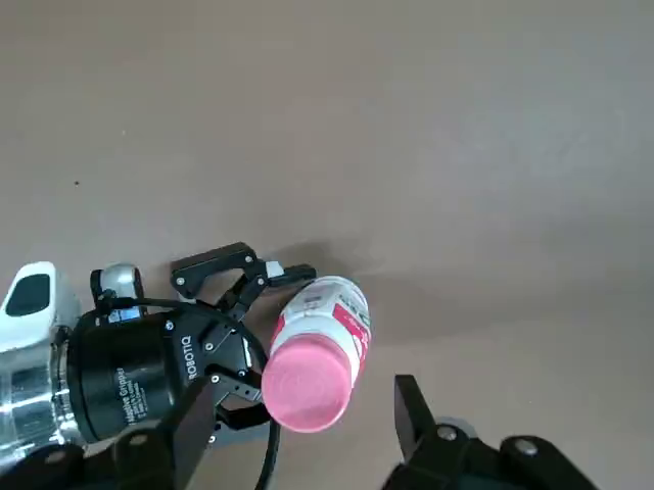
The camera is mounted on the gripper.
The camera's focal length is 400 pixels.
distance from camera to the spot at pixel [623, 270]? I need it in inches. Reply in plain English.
The estimated depth of the spot at pixel [623, 270] from the camera is 13.7 inches.
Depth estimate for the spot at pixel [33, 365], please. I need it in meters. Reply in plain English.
The depth of the spot at pixel [33, 365] is 0.183 meters.
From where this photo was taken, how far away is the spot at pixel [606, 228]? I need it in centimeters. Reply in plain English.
The range from the camera to the spot at pixel [606, 228] is 34.9 centimeters.
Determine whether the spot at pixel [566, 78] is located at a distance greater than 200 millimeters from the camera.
Yes
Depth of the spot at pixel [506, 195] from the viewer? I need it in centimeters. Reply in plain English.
The spot at pixel [506, 195] is at a depth of 35.4 centimeters.
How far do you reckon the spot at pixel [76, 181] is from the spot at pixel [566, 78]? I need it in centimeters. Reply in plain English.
distance from the spot at pixel [76, 181] to the spot at pixel [566, 78] is roughly 46.7 centimeters
